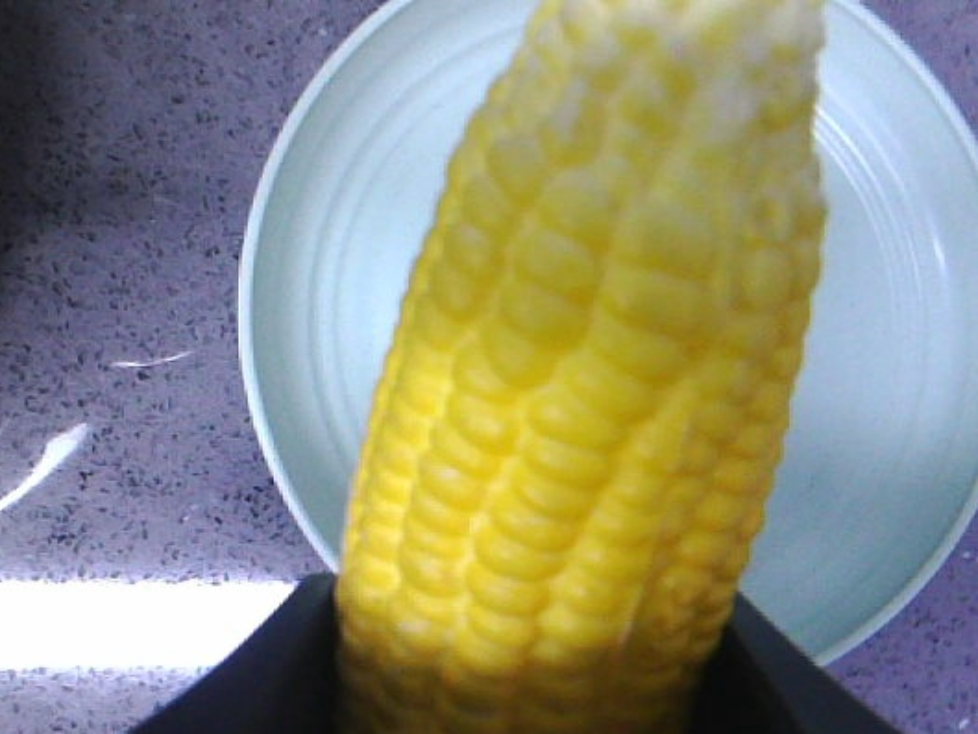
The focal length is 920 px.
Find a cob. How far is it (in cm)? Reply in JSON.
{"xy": [579, 424], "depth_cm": 8.2}
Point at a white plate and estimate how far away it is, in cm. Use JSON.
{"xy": [903, 402], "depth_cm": 25.0}
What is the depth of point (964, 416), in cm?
24.1
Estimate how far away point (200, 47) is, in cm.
25.1
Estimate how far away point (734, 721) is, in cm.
8.4
